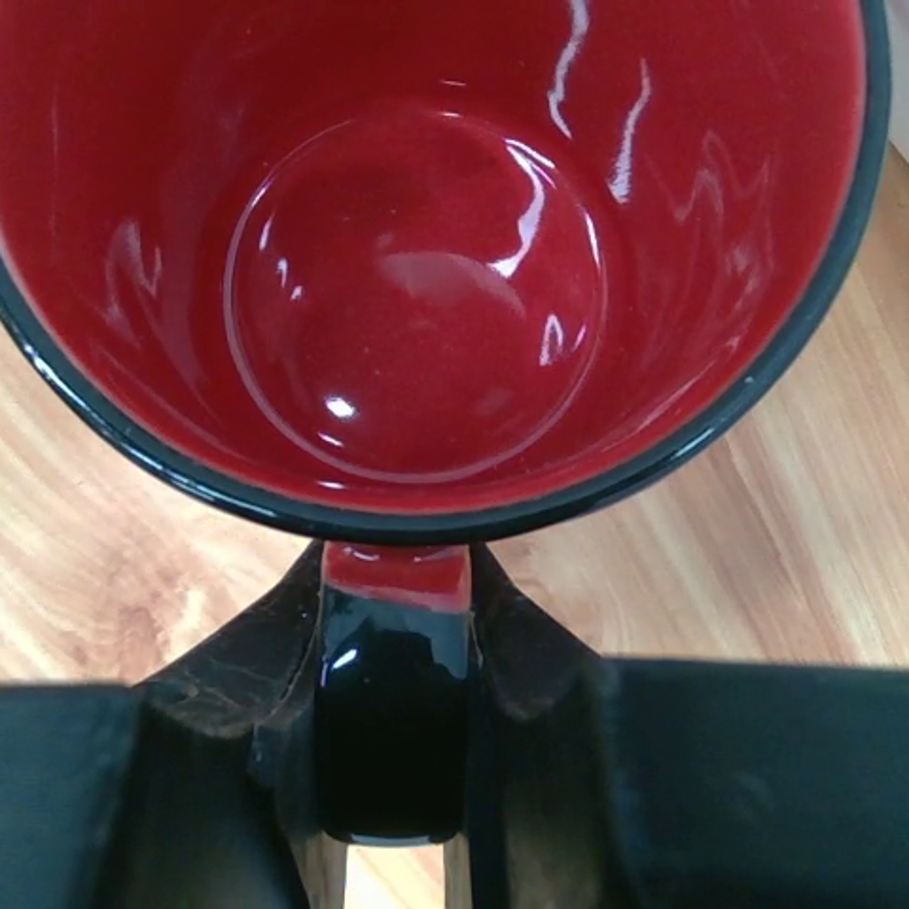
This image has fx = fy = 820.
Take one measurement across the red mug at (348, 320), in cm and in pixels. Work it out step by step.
Actual size ≈ 7.8 cm
Edges: (2, 320), (820, 320)
Apparent size = 820 − 2 = 818 px
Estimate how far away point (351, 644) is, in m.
0.089
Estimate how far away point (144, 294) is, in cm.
11.4
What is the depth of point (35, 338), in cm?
7.8
